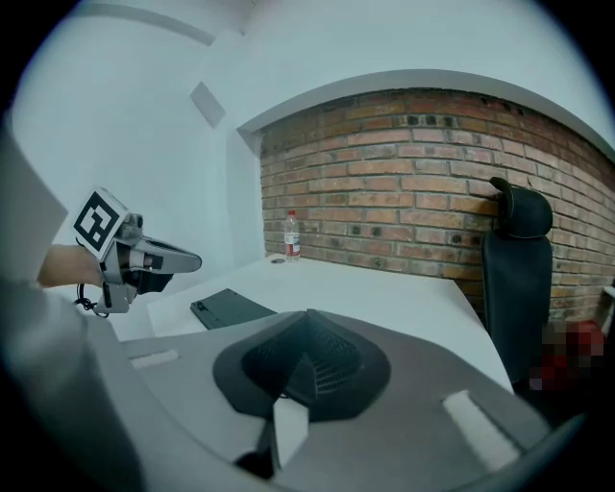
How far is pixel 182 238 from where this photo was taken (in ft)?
1.849

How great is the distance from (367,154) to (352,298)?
1.619 feet

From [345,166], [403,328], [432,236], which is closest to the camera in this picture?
[403,328]

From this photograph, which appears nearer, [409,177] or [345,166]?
[409,177]

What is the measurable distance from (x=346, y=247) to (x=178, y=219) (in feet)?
2.510

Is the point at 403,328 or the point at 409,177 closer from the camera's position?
the point at 403,328

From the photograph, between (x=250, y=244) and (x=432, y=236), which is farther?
(x=250, y=244)

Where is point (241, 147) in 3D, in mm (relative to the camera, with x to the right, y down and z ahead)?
(-330, -480, 629)

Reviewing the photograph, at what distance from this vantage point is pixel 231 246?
0.664 meters

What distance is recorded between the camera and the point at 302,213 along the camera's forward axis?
65.2cm

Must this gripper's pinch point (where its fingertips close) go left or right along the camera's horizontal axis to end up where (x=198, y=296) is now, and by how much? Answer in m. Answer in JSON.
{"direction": "left", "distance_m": 0.316}

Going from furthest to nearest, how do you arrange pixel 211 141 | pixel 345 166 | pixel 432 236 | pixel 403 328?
pixel 211 141 > pixel 345 166 > pixel 432 236 > pixel 403 328

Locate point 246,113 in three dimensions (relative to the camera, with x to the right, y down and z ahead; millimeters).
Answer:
(-282, -601, 523)

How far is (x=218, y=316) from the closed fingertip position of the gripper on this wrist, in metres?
0.265

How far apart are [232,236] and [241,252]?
96 mm

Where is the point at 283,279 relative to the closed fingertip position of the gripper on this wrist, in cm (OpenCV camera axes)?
(-7.0, 7.5, 37.8)

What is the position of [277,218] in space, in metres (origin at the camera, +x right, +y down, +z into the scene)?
(-0.151, -0.119, 0.732)

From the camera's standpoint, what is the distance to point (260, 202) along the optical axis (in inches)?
30.37

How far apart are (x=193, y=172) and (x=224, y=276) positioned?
53.1cm

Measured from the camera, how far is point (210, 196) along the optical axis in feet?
2.163

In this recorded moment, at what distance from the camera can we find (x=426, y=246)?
419 millimetres

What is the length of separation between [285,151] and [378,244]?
0.592 metres

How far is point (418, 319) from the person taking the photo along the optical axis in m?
0.253

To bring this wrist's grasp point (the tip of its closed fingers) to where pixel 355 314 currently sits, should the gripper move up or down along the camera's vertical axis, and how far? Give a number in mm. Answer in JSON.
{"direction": "down", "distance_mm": 113}

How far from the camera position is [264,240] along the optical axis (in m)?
0.812

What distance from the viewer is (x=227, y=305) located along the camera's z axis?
303 mm

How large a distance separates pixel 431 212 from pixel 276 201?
66.6 cm
